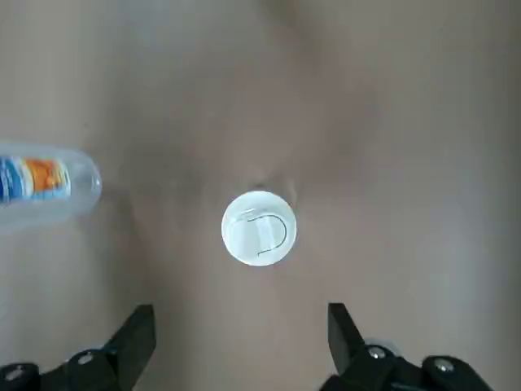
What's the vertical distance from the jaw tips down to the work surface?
12.3 inches.
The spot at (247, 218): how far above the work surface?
9.7 inches.
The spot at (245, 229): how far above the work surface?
9.8 inches.
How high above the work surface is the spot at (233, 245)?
9.9 inches.
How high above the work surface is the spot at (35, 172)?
5.2 inches.
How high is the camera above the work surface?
18.3 inches.
